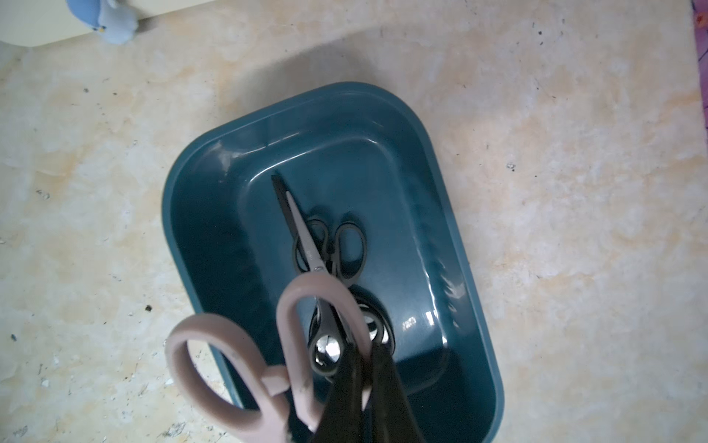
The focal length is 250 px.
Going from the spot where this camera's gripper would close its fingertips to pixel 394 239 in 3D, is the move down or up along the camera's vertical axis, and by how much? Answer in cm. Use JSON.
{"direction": "up", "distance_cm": 3.3}

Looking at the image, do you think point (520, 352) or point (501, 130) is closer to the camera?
point (501, 130)

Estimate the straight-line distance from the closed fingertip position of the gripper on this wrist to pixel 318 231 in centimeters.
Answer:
12.4

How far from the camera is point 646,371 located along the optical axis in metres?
0.229

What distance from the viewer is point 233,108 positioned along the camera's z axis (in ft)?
0.662

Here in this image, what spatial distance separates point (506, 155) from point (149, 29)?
303 millimetres

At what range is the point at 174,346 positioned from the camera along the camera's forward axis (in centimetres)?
9.7

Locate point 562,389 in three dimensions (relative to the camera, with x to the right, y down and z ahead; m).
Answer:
(0.186, 0.150, 0.230)

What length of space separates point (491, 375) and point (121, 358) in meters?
0.308

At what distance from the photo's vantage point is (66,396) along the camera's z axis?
0.743 feet

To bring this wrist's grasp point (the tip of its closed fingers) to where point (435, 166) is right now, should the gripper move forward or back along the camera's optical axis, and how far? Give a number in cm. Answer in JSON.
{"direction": "forward", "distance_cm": 4.9}

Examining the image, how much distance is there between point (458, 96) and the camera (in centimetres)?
20.3

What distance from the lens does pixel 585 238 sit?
0.709 feet

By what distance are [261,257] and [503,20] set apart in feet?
0.872

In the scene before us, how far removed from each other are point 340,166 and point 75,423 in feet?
1.077

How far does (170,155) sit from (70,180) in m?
0.087

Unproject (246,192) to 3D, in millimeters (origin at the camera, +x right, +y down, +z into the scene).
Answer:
(-95, -19, 205)

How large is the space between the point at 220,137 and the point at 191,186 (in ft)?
0.120

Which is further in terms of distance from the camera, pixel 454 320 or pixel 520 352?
pixel 520 352

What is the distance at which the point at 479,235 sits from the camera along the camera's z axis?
0.214 meters

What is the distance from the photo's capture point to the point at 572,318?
22.3 cm

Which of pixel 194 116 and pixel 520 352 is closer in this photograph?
pixel 194 116

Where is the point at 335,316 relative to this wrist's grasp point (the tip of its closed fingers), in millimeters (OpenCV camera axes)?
(-21, 22, 98)

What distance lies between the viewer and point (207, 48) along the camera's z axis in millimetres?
197

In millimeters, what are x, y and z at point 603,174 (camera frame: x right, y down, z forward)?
(205, -33, 210)
